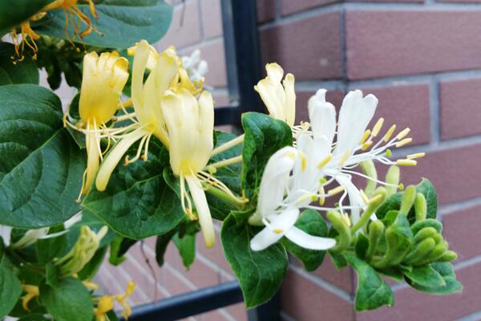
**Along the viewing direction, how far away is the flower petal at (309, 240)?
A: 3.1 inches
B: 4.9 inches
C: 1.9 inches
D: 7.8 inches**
D

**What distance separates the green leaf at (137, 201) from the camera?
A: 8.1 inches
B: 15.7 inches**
A

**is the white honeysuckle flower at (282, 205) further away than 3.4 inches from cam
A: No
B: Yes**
B

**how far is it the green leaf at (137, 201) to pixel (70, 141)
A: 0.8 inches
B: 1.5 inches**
B

